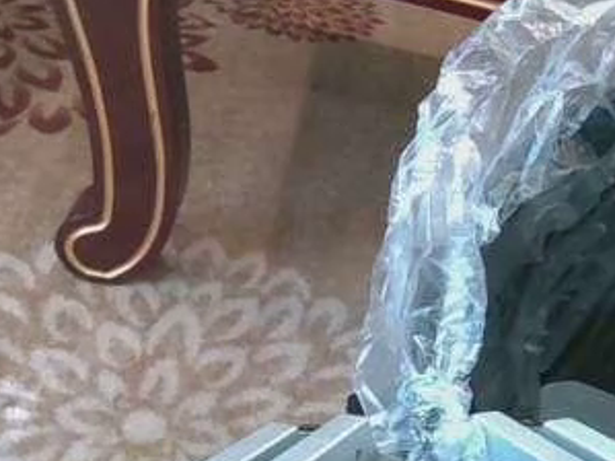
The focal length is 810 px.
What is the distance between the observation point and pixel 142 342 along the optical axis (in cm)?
66.9

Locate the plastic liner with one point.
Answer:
[521, 105]

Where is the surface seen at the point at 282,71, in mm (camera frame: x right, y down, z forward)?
(-32, -215, 1099)

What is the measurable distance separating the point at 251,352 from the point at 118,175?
181 mm

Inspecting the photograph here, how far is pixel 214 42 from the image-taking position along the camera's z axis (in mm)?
1126

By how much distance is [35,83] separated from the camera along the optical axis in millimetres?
948

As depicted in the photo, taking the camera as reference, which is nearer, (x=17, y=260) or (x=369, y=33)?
(x=17, y=260)

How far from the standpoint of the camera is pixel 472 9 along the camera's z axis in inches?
21.08

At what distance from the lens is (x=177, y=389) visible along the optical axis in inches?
25.07

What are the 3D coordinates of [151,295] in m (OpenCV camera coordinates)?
(-0.134, 0.056, 0.714)

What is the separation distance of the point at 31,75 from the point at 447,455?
2.944 ft

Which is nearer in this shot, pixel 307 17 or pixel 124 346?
pixel 124 346

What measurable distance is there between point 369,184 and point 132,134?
36.0 centimetres

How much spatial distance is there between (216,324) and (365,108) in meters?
0.465

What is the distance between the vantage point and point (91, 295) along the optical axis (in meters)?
0.701

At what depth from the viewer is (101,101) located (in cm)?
61.3

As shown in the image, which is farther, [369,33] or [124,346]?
[369,33]

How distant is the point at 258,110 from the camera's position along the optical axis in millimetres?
1005
